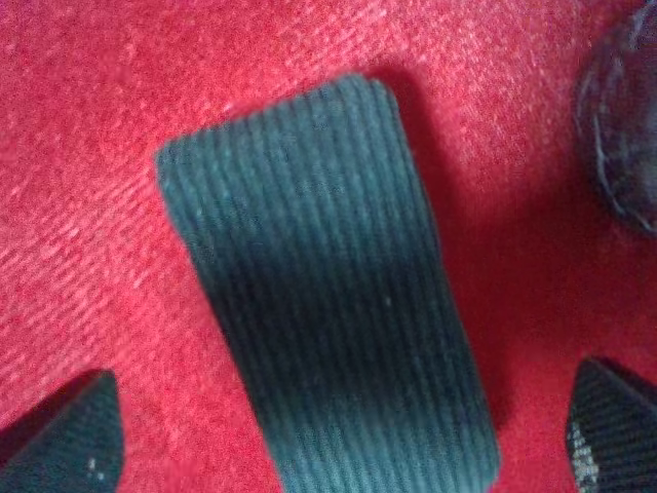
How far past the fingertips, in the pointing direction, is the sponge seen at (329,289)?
roughly 2.0 centimeters
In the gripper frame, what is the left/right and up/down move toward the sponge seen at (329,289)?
0.4 centimeters left; 1.5 centimeters up
